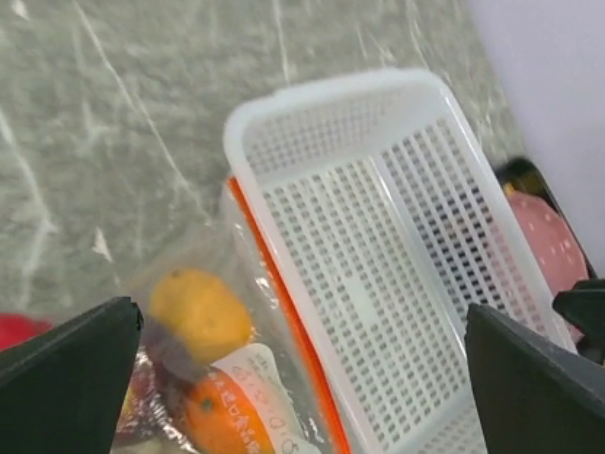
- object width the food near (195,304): 0.05 m
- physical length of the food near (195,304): 0.07 m
